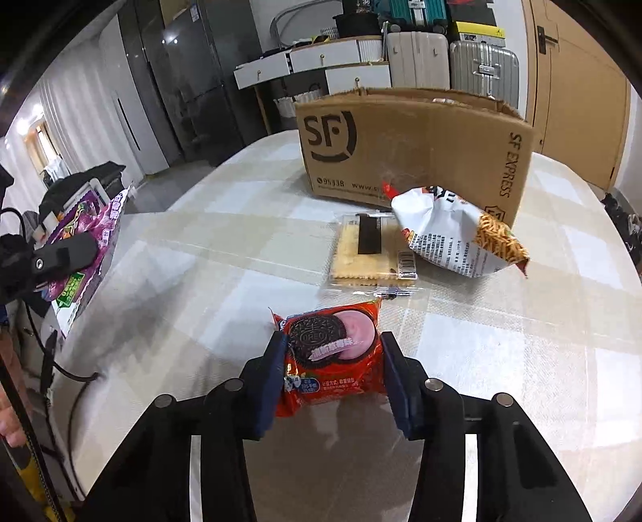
Compared with the open SF cardboard box located at [421, 148], is pixel [301, 326] closer to the camera? (Y/N)
Y
Please report the distance between the lens and pixel [454, 286]. Answer in cm.
18.2
What's the range from the camera to the white noodle-snack bag located at [461, 233]? Answer in cm.
13.9
i need the depth for the red Oreo pack located at [333, 358]
Answer in cm.
11.0
How far from the open SF cardboard box located at [421, 148] is the white noodle-snack bag located at [461, 233]? Answer in cm.
8.5
Report the point-to-point distance between the red Oreo pack located at [333, 358] and pixel [454, 286]. Answer in cm.
12.6
From where this photo was taken, how far away is pixel [215, 350]? Answer in cm.
17.7
